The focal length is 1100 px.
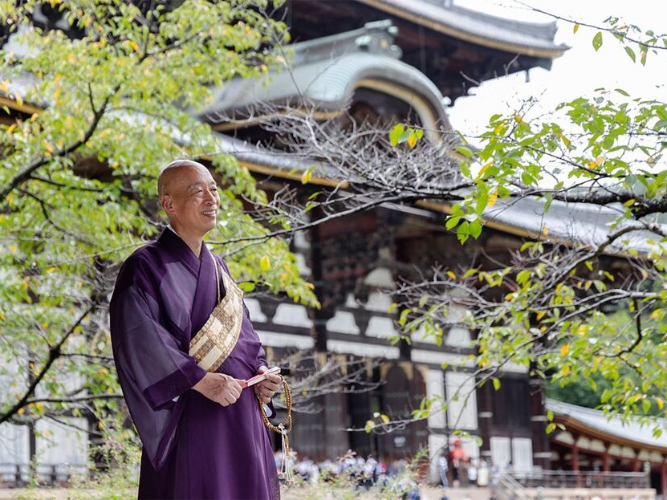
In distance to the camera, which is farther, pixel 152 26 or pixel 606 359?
pixel 152 26

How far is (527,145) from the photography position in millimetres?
5160

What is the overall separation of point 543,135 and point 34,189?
434 centimetres

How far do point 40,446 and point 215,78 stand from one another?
5.44 meters

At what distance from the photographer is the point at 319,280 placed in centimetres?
1569

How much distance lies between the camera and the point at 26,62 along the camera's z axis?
26.1 ft

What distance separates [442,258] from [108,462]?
908 cm

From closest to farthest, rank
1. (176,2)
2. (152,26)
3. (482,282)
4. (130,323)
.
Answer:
1. (130,323)
2. (152,26)
3. (176,2)
4. (482,282)

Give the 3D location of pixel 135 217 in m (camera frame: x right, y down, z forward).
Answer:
(-1.46, -0.24, 8.12)

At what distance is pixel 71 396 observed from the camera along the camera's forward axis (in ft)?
26.1

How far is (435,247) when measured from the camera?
17.1 m

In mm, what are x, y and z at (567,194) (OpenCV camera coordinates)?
(1289, -305, 6042)

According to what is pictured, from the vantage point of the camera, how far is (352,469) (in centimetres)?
956

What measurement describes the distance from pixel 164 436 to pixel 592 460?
24.4 metres

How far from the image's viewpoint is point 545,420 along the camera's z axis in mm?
20750

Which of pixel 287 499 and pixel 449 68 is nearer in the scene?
pixel 287 499

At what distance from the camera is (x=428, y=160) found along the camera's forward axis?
276 inches

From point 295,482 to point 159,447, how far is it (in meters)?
4.46

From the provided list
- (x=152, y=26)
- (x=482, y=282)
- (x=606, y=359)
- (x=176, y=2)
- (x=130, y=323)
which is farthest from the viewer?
(x=482, y=282)

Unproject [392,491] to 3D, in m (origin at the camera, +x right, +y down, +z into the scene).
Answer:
(0.46, 1.89, 8.59)

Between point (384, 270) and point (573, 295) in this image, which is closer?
point (573, 295)

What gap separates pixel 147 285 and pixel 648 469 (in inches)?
957

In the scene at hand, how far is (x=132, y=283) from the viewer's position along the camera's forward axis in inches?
149
